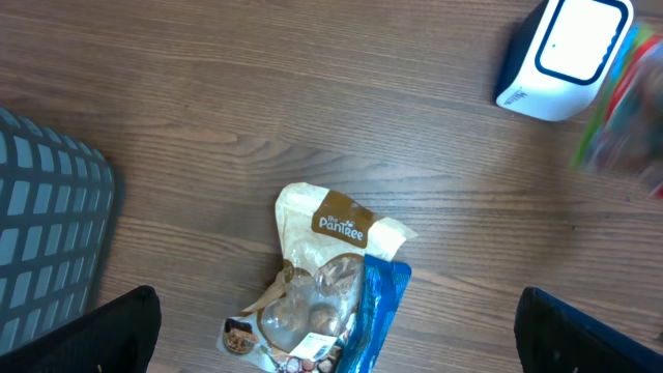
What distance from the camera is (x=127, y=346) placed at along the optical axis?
0.08 metres

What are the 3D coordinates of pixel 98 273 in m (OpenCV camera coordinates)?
(-0.279, 0.101, 0.397)

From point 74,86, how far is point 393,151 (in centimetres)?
40.2

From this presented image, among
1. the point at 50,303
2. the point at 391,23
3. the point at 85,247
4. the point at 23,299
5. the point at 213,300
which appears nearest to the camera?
the point at 23,299

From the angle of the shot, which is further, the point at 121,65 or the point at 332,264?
the point at 121,65

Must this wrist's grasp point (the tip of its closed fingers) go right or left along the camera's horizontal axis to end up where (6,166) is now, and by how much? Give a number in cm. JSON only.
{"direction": "left", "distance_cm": 22.0}

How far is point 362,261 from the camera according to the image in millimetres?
374

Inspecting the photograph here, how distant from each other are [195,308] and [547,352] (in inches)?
15.69

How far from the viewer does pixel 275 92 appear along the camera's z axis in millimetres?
417

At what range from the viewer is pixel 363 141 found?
415 mm

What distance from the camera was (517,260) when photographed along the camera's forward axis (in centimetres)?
41.0

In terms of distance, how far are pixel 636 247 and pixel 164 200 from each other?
1.922ft

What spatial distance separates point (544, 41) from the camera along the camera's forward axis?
1.164 feet

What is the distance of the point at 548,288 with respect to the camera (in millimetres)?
409

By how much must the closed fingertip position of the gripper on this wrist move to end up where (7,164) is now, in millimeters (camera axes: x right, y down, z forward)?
(-220, -50, 130)

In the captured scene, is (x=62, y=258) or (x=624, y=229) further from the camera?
(x=624, y=229)

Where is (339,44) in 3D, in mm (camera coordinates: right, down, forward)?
(7, -182, 423)

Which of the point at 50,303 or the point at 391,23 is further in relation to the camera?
the point at 391,23

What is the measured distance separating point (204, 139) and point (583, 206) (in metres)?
0.48

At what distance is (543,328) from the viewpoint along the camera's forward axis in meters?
0.08

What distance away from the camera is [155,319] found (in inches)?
3.69

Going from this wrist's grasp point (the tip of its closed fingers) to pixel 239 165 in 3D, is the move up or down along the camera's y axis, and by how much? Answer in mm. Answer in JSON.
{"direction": "up", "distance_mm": 61}

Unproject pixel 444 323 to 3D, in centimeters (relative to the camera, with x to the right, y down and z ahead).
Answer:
(13.4, 16.3, 40.3)

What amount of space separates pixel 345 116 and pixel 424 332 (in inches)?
10.94

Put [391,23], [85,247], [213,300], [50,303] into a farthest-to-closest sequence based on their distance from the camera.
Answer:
1. [391,23]
2. [213,300]
3. [85,247]
4. [50,303]

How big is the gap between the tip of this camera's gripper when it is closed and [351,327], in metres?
0.30

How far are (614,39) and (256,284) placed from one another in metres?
0.47
